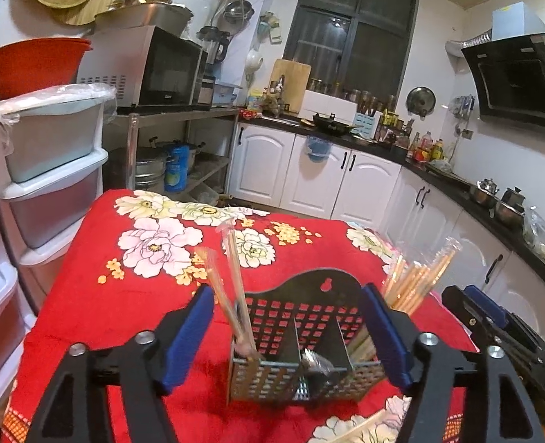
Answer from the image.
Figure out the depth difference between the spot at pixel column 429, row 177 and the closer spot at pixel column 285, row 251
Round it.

Looks like 0.8 m.

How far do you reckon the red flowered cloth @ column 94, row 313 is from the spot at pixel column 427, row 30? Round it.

Around 3.0 m.

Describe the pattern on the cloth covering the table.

Large pale flowers with smaller yellow ones

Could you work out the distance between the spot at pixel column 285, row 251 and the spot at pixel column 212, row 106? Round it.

I get 1.2 m.

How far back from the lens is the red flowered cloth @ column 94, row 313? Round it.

Roughly 0.3 m from the viewpoint.

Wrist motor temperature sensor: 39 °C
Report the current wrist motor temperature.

The wrist motor temperature is 39 °C.

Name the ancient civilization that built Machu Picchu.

The Inca

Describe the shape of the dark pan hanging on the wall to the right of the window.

Round

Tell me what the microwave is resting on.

The microwave is on a metal shelf rack.

